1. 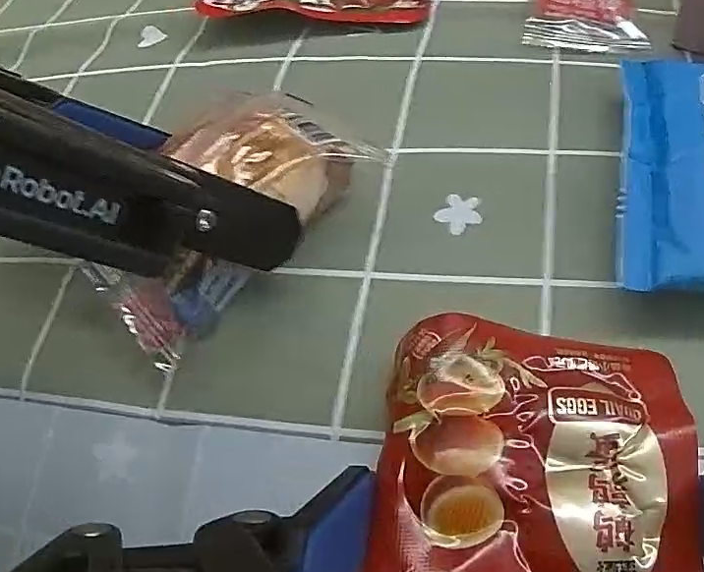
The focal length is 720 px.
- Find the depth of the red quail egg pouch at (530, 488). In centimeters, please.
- 11.9 cm
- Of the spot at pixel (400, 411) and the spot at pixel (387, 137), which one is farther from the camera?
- The spot at pixel (387, 137)
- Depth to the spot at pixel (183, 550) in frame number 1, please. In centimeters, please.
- 8.9 cm
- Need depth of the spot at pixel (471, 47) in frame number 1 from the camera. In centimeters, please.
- 26.1 cm
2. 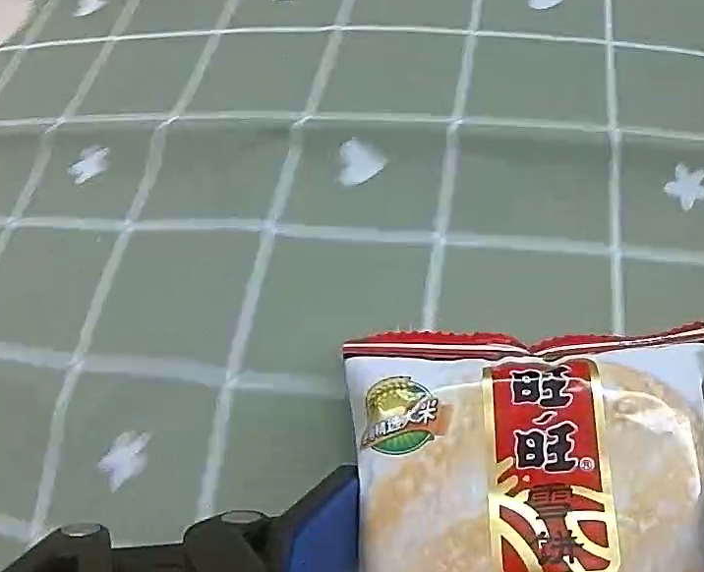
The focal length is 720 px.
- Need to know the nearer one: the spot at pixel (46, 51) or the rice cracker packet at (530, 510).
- The rice cracker packet at (530, 510)
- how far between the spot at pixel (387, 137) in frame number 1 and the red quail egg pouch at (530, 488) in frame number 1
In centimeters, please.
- 14.5 cm
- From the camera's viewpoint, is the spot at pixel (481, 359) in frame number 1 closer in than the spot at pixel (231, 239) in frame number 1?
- Yes
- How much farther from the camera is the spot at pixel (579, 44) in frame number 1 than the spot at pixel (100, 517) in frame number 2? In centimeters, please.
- 7.6 cm
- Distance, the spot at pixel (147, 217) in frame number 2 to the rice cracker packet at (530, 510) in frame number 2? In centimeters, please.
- 15.7 cm
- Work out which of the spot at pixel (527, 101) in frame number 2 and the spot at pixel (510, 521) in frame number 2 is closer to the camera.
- The spot at pixel (510, 521) in frame number 2
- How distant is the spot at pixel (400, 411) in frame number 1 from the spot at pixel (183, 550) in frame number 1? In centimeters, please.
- 5.5 cm
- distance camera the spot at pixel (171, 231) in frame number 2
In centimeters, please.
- 22.4 cm
